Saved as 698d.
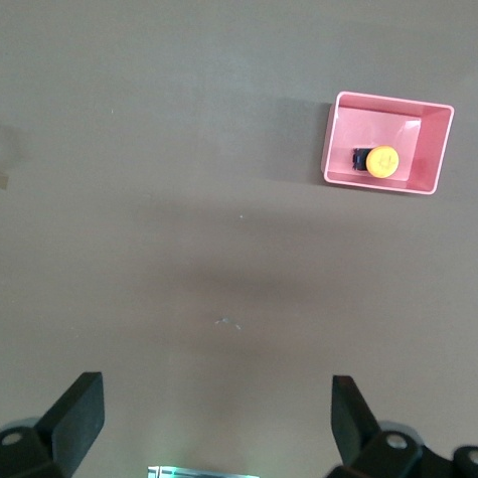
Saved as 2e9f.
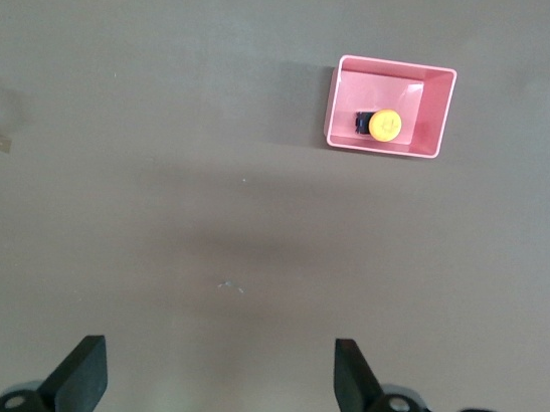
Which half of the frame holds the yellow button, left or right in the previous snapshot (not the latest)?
right
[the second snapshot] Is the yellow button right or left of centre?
right
